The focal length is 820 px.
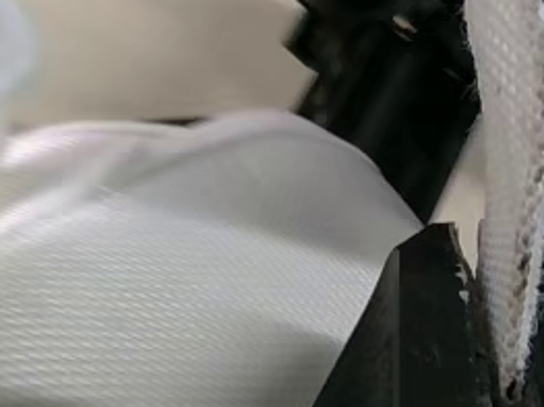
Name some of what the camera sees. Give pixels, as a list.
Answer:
- white sandal strap (509, 81)

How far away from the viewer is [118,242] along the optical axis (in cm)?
10.3

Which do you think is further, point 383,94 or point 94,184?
point 383,94

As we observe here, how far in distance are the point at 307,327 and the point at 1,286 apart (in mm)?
37

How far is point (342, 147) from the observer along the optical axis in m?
0.136

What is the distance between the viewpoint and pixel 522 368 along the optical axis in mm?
66

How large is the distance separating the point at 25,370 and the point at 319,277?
4.4 cm

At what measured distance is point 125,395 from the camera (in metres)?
0.088

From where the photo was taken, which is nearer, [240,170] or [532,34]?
[532,34]

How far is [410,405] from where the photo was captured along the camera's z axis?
0.062 m

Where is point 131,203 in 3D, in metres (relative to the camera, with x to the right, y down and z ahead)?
(-0.018, 0.000, 0.109)

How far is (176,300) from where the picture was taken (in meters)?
0.100

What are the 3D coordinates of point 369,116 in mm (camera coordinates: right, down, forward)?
(18, -16, 147)

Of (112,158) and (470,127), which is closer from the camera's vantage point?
(112,158)

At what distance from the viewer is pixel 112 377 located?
0.089m

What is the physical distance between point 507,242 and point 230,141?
62 millimetres

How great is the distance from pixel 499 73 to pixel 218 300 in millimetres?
50

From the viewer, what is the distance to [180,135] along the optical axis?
0.396 ft
